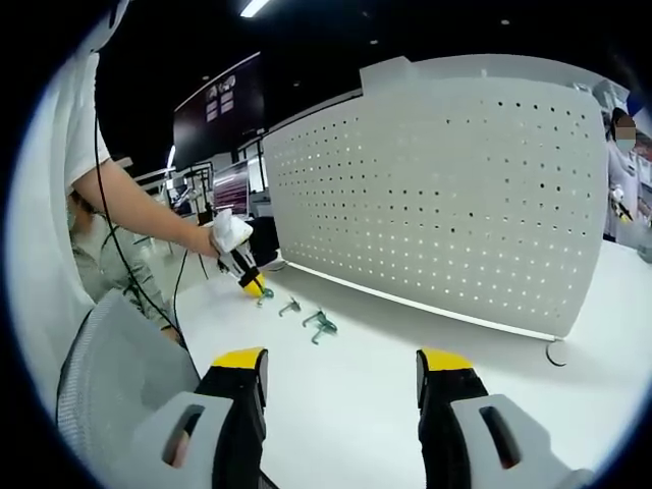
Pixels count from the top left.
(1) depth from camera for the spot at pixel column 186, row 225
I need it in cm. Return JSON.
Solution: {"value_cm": 36.1}
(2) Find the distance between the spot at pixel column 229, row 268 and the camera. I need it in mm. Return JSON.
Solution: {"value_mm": 405}
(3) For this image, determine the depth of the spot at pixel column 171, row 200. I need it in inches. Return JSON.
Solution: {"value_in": 161.9}
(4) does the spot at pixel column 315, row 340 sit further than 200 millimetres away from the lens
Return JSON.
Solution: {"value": true}
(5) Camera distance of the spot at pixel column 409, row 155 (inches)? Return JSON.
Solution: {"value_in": 11.2}
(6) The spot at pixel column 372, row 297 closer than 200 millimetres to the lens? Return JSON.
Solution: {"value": false}
